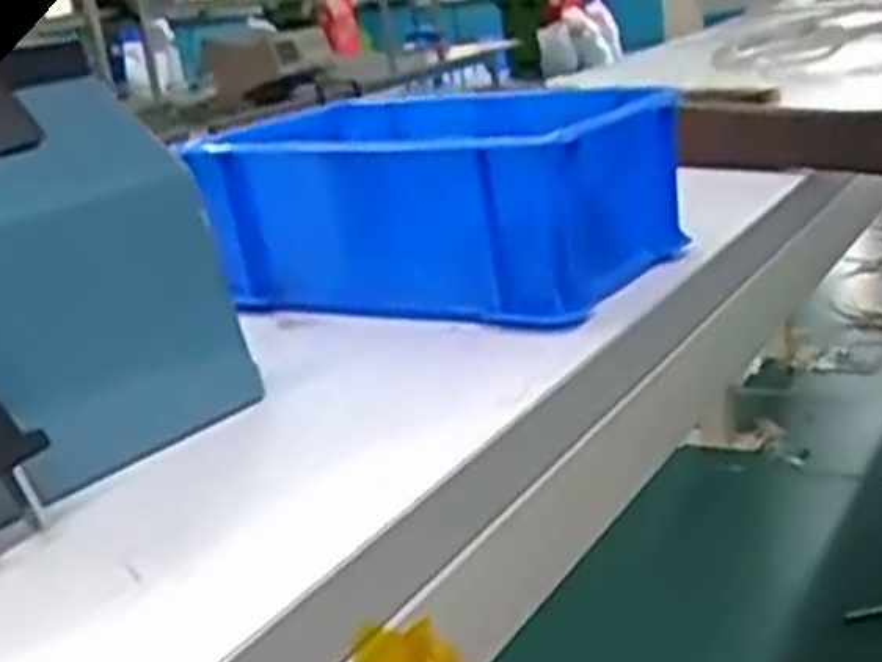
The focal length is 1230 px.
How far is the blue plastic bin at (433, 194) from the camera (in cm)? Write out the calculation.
Edge pixels: (211, 226), (677, 204)
Real size ≈ 15.2 cm
Size in the image = √((677 − 211)² + (226 − 204)²) = 467 px
Depth = focal length × real size / size in the image = 1230 × 15.2 / 467 = 40.0 cm
